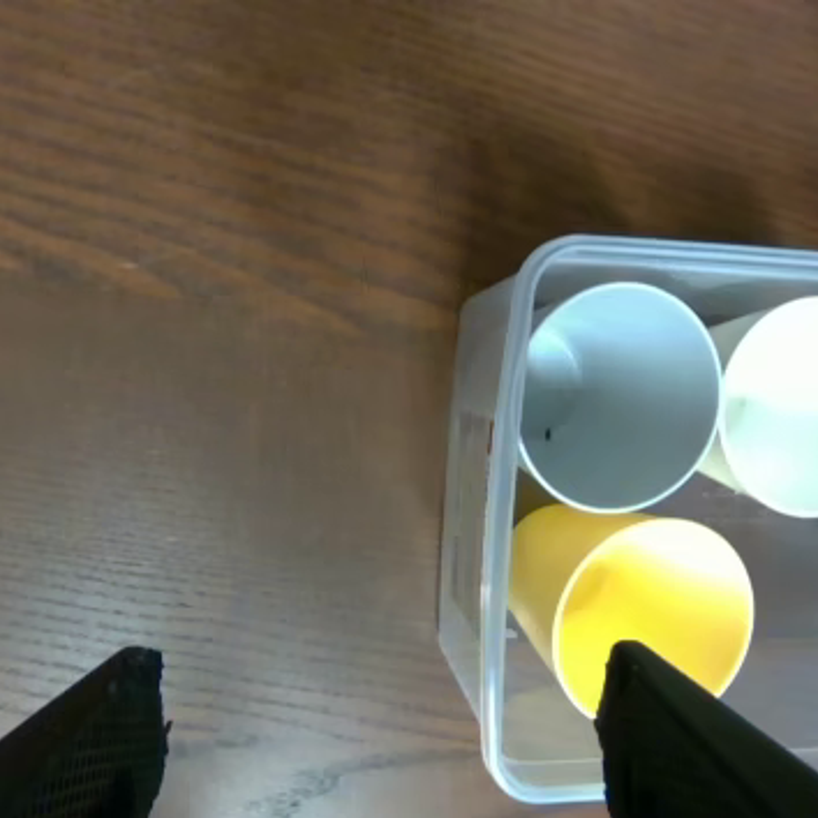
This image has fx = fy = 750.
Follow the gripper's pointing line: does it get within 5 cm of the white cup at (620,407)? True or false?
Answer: false
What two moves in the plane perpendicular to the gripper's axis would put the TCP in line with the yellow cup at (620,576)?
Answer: right: 10.6 cm, down: 12.6 cm
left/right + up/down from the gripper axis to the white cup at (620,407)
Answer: right: 10.2 cm, down: 5.8 cm
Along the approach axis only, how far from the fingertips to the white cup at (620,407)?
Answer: ~20.2 cm
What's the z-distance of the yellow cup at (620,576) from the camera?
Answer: ~31.3 cm
